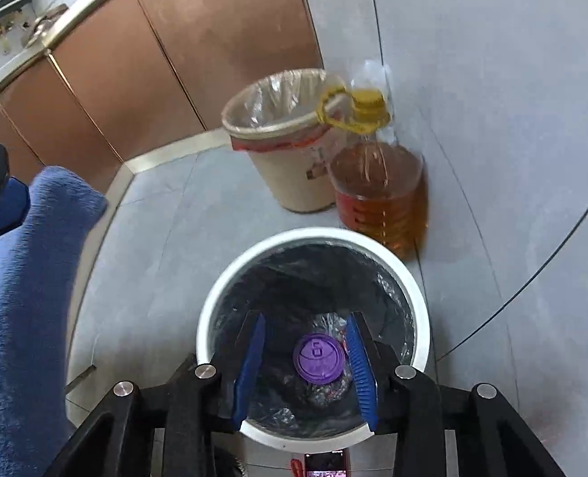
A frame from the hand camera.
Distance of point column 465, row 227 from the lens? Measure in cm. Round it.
26 centimeters
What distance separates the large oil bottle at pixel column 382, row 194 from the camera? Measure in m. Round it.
0.38 meters
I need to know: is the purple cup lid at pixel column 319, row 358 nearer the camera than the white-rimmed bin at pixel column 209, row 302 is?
no
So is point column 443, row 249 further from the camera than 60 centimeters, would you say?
no
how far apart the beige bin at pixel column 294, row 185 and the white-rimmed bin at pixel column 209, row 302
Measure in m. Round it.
0.36 meters
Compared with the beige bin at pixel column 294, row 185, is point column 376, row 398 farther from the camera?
no
